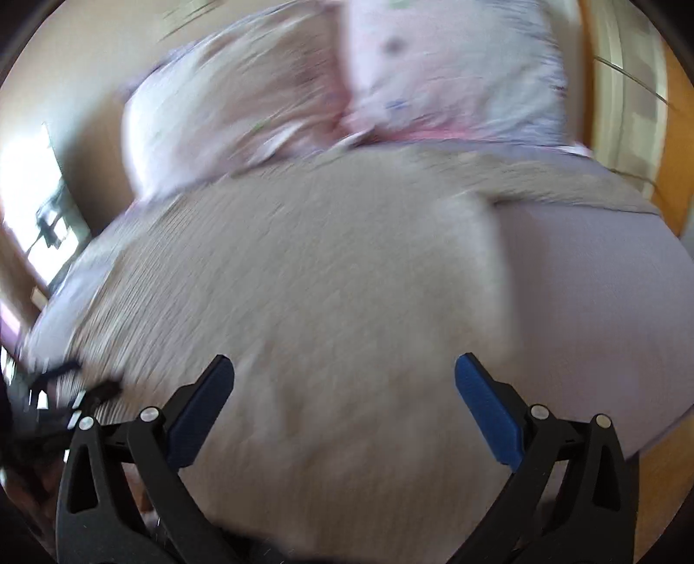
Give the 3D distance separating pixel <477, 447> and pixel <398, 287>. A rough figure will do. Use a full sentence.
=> In the real scene, pixel <477, 447> and pixel <398, 287> are separated by 5 in, point to point.
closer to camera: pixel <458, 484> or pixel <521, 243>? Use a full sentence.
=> Comparing how far pixel <458, 484> and pixel <521, 243> are from the camera, the nearer is pixel <458, 484>.
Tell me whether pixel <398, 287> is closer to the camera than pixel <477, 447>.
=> No
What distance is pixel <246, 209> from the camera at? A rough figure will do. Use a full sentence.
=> As far as I can tell, pixel <246, 209> is 14 in from the camera.
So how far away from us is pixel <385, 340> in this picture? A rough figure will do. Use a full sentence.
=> From the viewpoint of this photo, pixel <385, 340> is 7 in away.
